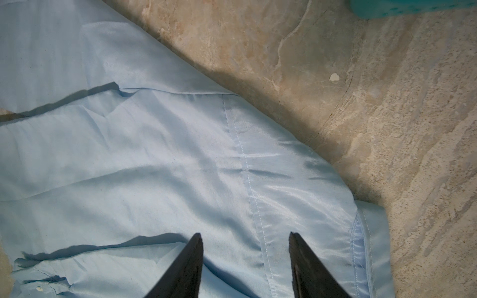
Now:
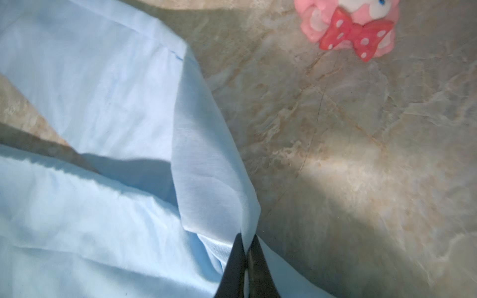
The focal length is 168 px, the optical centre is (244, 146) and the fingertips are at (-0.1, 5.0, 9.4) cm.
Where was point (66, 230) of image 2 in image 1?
[53, 172]
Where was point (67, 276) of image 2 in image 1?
[66, 201]
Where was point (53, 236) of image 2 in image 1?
[47, 180]
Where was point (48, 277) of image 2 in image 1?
[54, 207]
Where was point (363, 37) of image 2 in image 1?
out of view
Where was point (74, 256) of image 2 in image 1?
[66, 187]
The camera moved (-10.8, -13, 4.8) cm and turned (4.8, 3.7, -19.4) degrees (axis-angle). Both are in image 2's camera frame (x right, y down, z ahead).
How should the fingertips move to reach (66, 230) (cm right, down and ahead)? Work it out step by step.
Same point in image 1: (53, 172)
Lens distortion: small
Without the rotation = (53, 172) rotated by (-4.8, -3.7, 19.4) degrees = (26, 116)
Disparity in y = 116 - 230 = -114 px
Pixels from centre = 116 - 146 = -30 px
Depth = (focal length · move down - pixels from centre · move ahead) / disparity = (168 · (-13) - (-30) · 4.8) / (-114) = (-2184 - (-144)) / (-114) = -2040 / (-114) = 17.9 cm
Right of the camera ≈ -19.1 cm
Down from the camera ≈ 8.4 cm
Offset = (right, down, depth) - fingertips = (-19.1, 8.4, 17.9) - (-0.1, 5.0, 9.4) = (-19.0, 3.4, 8.5) cm
Between the fingers? no
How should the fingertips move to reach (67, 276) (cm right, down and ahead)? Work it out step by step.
Same point in image 1: (66, 201)
Lens distortion: small
Without the rotation = (66, 201) rotated by (-4.8, -3.7, 19.4) degrees = (26, 151)
Disparity in y = 151 - 276 = -125 px
Pixels from centre = 151 - 146 = 5 px
Depth = (focal length · move down - pixels from centre · move ahead) / disparity = (168 · (-13) - 5 · 4.8) / (-125) = (-2184 - 24) / (-125) = -2208 / (-125) = 17.7 cm
Right of the camera ≈ -18.7 cm
Down from the camera ≈ 12.8 cm
Offset = (right, down, depth) - fingertips = (-18.7, 12.8, 17.7) - (-0.1, 5.0, 9.4) = (-18.6, 7.8, 8.3) cm
Between the fingers? no
